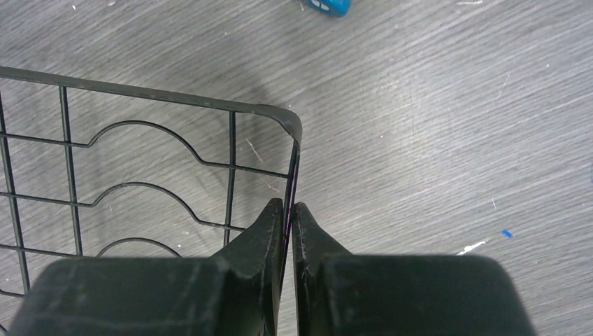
Measure the straight-line distance from the surface at [544, 89] to the surface at [385, 152]. Answer in mm. Reply in plain English.
Best guess: 92 mm.
Report the depth value at the surface at [240, 94]. Answer in mm. Reply in plain English.
175 mm or so.
For the log: distance between the surface at [240, 94] and the surface at [170, 33]? Answer in mm. Reply in plain English.
The distance is about 50 mm.
Find the distance between the surface at [544, 89] and the camera. Answer in mm. Reply in plain English.
Looks like 165 mm.
Measure how far the surface at [518, 108] and the surface at [418, 152] are from each other. Answer in mm. Reply in plain English.
approx 59 mm
So how far away from us is the surface at [518, 108] in this picture? Answer in mm. Reply in plain English.
It's about 169 mm away.
From where this photo was taken, how far away is the surface at [418, 152]? Answer in mm. Reply in plain English.
Roughly 178 mm from the viewpoint.
Estimate depth: the surface at [549, 73]. Answer in mm. Reply in plain English.
Roughly 163 mm.
